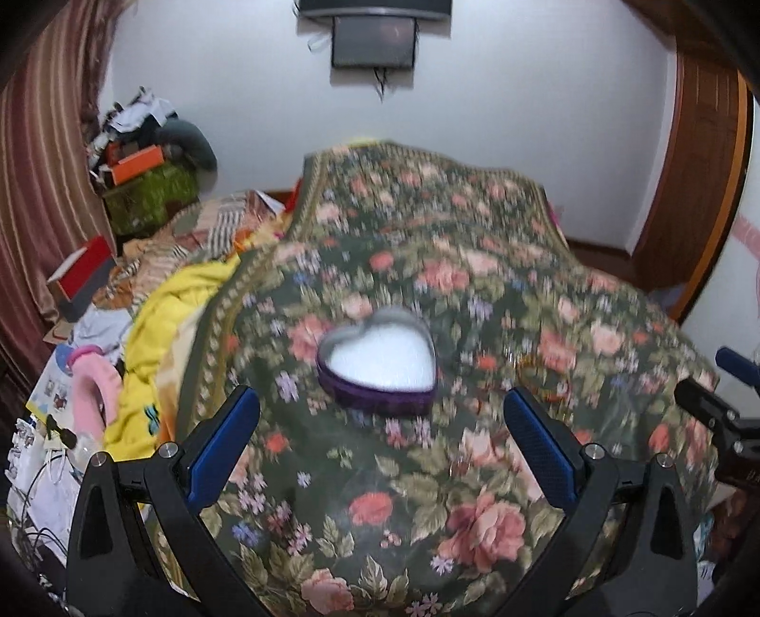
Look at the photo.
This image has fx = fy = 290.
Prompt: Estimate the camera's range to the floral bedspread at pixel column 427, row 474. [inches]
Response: 7.0

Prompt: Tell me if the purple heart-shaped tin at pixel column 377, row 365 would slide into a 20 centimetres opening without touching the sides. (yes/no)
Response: Yes.

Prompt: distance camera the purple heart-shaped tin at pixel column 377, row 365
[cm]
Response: 23.3

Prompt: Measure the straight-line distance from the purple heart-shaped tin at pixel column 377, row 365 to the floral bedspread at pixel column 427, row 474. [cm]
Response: 9.6

